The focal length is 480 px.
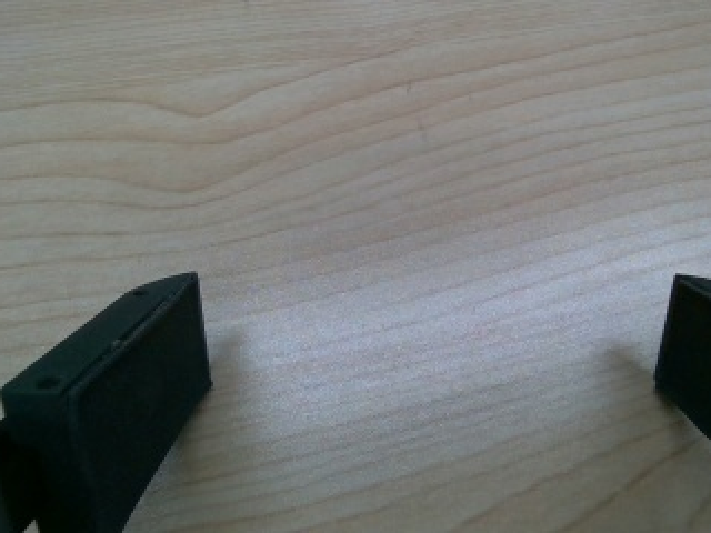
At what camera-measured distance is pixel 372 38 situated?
0.141 meters

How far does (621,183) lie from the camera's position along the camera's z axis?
0.114 metres

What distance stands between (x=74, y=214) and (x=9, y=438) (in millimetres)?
75

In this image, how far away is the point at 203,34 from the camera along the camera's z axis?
0.146m

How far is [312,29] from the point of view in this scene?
14.4 cm

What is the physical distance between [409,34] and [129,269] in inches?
3.97

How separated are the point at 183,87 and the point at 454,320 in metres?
0.098

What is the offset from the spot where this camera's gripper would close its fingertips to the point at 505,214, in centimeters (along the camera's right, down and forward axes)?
(1.8, -2.0, 0.0)

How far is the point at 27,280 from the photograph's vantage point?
113 millimetres

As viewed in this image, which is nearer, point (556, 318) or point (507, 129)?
point (556, 318)

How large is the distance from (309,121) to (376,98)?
1.9 cm

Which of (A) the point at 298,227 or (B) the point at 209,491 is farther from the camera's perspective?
(A) the point at 298,227

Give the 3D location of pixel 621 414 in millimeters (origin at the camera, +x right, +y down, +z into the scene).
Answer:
(53, 29, 92)

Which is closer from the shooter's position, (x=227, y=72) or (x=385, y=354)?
(x=385, y=354)

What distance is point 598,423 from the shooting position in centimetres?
9.2

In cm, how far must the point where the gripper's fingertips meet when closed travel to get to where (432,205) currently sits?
2.2

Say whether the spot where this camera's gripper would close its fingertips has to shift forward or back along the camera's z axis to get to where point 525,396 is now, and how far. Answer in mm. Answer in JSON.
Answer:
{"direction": "back", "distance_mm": 18}

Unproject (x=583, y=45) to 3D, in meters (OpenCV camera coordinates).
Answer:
(0.067, -0.065, 0.136)

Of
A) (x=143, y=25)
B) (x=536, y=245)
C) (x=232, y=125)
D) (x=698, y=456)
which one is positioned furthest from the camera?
(x=143, y=25)

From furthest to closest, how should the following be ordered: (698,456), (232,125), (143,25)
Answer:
(143,25), (232,125), (698,456)

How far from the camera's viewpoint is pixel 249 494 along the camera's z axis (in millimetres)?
91

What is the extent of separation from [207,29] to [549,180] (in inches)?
4.29

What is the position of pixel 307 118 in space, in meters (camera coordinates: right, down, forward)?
(-0.012, -0.039, 0.129)

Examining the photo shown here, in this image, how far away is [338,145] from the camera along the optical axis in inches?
4.89

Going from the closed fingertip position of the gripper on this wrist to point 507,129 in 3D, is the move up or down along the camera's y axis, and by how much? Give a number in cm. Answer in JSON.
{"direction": "up", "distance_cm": 4.3}

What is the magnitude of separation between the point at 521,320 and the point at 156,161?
0.097 m

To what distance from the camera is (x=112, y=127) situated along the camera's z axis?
131 millimetres
